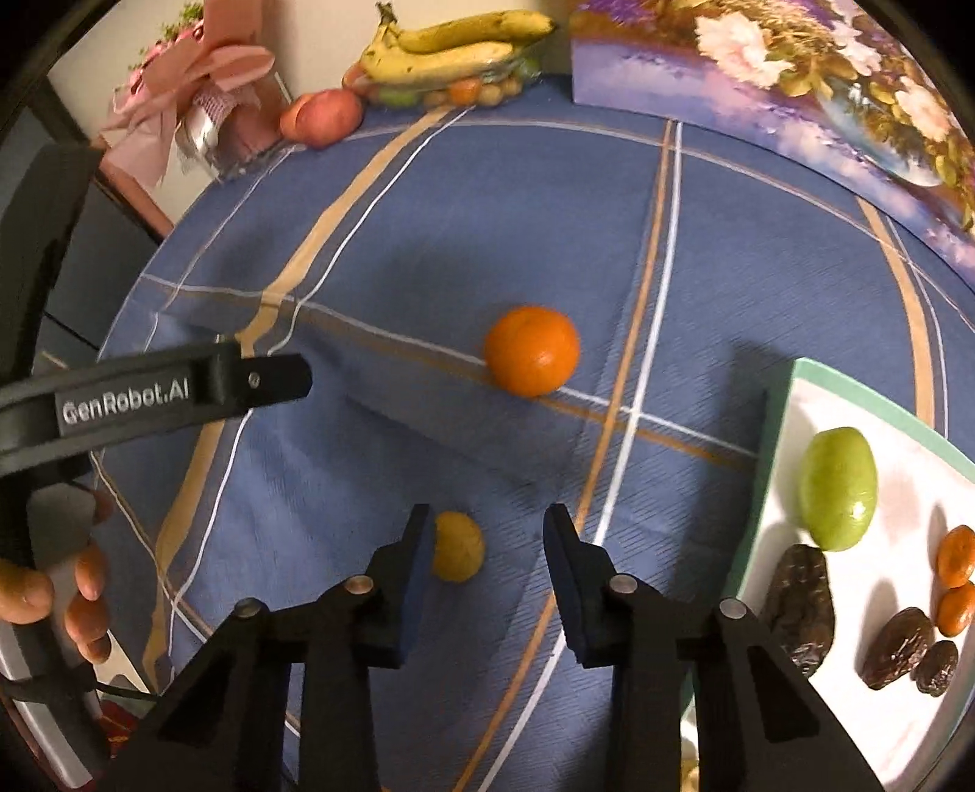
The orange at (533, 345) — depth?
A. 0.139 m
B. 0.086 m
A
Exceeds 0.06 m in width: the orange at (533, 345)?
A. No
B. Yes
A
